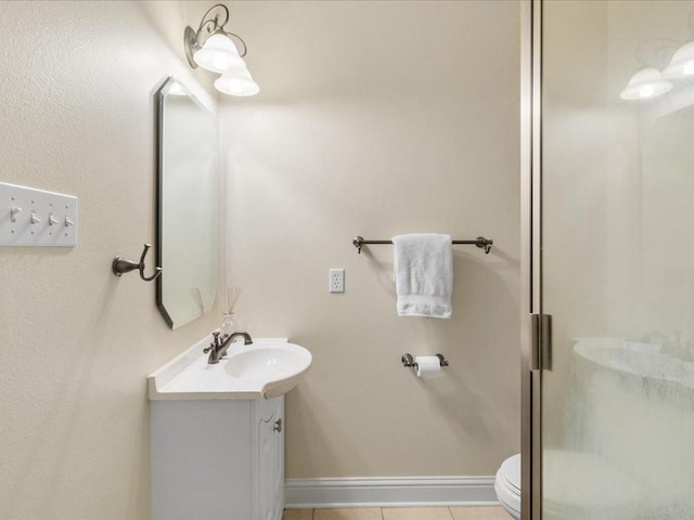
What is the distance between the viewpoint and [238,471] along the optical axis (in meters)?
1.19

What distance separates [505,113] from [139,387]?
6.68 feet

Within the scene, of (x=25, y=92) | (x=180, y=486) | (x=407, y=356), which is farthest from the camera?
(x=407, y=356)

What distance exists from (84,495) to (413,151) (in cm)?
180

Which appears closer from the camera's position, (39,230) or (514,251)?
(39,230)

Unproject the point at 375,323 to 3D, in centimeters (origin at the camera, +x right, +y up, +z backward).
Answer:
(15, -33, -181)

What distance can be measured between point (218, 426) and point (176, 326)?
41 cm

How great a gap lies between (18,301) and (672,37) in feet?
4.08

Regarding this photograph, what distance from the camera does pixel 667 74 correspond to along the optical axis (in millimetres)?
542

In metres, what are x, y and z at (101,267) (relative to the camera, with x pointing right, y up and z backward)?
(-0.66, -0.02, -0.93)

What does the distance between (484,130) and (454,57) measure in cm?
41

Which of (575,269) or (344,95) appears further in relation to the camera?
(344,95)

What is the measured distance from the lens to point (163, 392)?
3.82 ft

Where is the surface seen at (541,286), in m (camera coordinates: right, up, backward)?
(0.47, -0.06, -0.84)

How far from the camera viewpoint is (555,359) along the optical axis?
2.65 feet

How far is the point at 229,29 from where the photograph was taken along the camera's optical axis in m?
1.79

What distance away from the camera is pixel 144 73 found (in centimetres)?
114

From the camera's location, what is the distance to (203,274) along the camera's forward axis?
159 centimetres

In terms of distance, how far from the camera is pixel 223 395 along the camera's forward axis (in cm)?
116

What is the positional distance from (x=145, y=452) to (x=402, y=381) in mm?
1165

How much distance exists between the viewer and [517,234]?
5.98ft

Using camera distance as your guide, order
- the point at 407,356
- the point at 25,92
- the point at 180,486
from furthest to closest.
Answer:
the point at 407,356 → the point at 180,486 → the point at 25,92

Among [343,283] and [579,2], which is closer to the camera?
[579,2]
